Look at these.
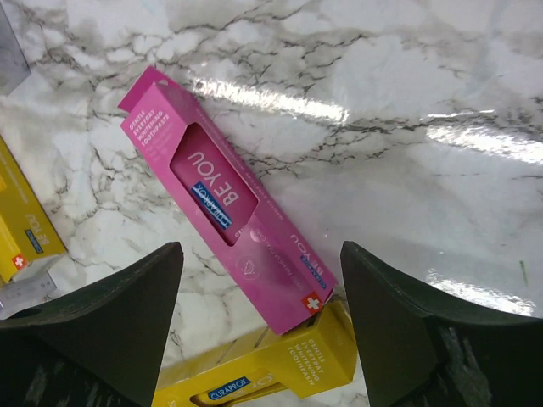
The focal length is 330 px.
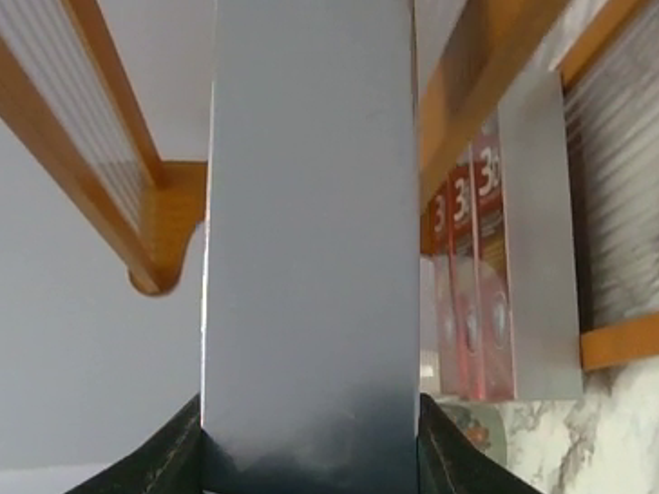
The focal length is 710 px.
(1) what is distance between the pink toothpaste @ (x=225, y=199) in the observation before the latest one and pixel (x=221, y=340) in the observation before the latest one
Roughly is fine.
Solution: Somewhere around 11 cm.
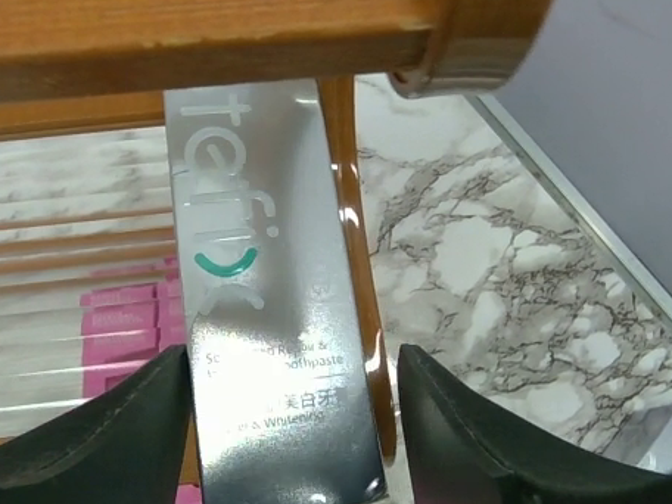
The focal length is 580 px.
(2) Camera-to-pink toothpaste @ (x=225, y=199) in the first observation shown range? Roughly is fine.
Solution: Close to 19 cm.
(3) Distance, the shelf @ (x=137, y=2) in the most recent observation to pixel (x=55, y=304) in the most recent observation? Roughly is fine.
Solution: Estimated: 31 cm.
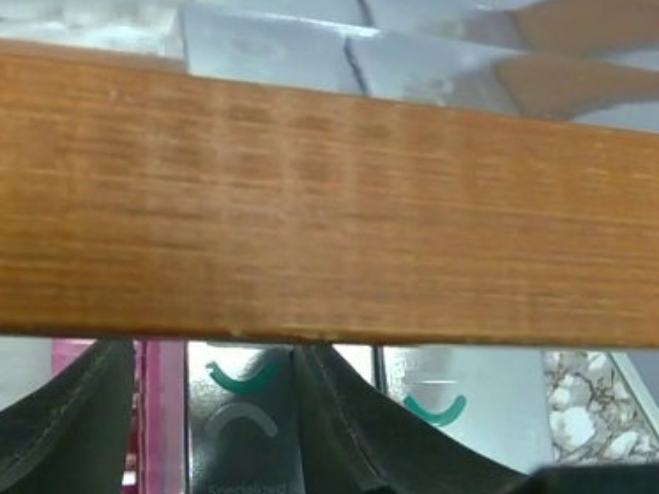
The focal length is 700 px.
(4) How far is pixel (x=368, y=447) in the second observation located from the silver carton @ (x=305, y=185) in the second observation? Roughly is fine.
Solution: Looks like 5 cm.
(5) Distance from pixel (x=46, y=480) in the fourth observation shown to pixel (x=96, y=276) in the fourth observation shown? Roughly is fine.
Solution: That's roughly 5 cm.
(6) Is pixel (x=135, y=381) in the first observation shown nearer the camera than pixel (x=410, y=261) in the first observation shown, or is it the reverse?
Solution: Pixel (x=135, y=381) in the first observation shown is closest.
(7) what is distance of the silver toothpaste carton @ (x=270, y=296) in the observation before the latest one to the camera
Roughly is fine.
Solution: Somewhere near 14 cm.
